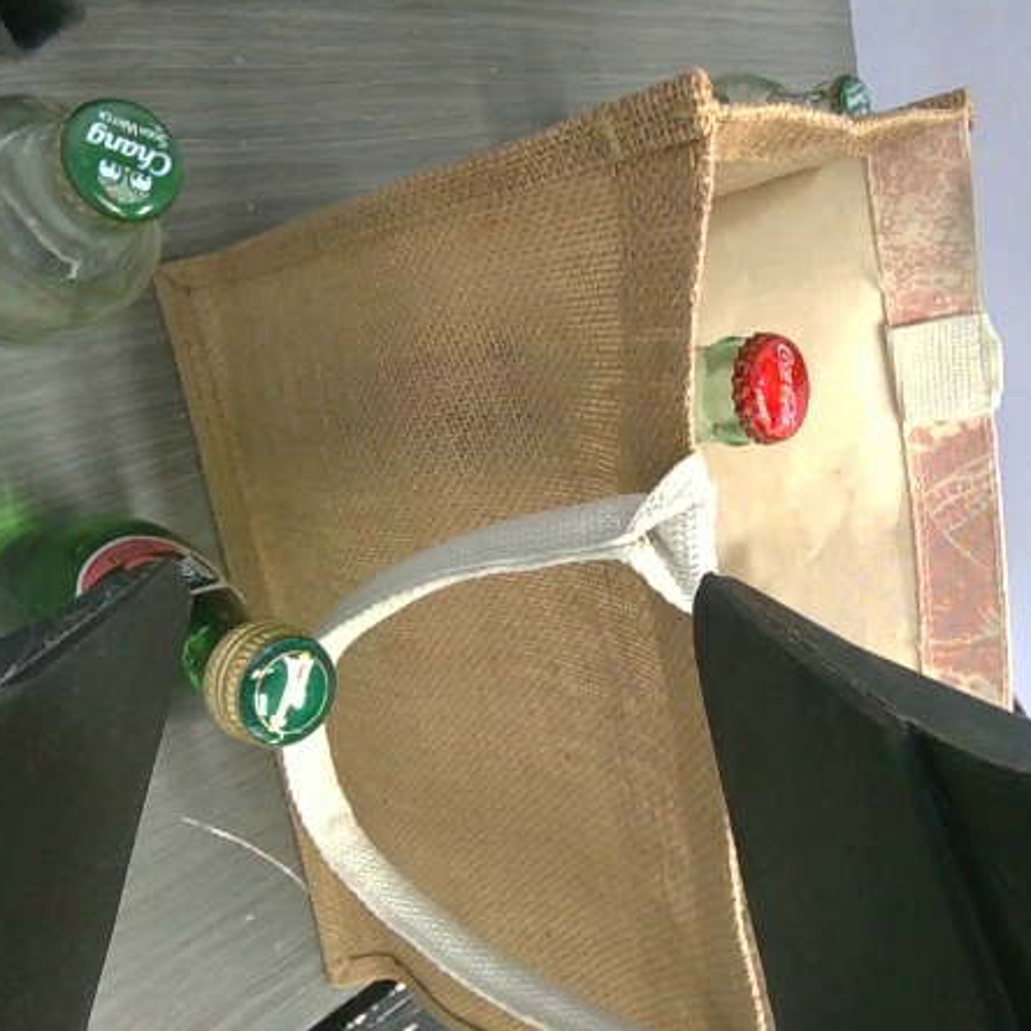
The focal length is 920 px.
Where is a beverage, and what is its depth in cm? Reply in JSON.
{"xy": [15, 235], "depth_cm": 21.2}
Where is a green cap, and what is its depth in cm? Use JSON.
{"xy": [121, 166], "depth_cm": 19.6}
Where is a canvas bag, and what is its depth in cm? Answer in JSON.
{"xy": [446, 356], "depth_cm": 26.9}
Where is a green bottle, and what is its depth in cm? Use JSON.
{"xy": [268, 681], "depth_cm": 20.2}
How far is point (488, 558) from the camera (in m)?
0.222
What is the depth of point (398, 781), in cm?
35.3
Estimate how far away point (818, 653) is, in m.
0.105
